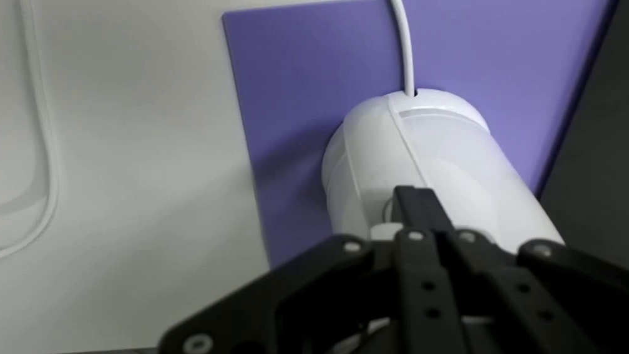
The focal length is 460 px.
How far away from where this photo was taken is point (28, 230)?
0.387 m

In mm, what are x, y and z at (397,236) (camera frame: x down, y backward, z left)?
(17, -128, -23)

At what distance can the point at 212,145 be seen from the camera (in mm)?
350

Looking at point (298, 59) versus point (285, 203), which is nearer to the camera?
point (298, 59)

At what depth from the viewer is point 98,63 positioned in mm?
307

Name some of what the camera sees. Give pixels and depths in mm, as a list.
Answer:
- purple mat (294,65): 314 mm

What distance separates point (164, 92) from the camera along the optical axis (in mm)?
322

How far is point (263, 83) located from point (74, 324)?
0.319 meters

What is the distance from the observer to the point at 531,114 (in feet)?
1.136

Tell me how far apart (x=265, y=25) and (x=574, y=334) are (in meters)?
0.262

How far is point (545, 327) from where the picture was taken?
0.276ft

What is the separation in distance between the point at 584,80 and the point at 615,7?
2.11 inches

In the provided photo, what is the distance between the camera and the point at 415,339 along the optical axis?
0.262ft

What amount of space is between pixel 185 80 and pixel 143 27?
42mm

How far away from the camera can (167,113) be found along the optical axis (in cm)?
33.2

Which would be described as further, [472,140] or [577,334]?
[472,140]

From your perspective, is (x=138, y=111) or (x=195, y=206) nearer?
(x=138, y=111)

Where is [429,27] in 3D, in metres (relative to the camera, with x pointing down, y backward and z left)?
(-0.100, -0.301, -0.077)
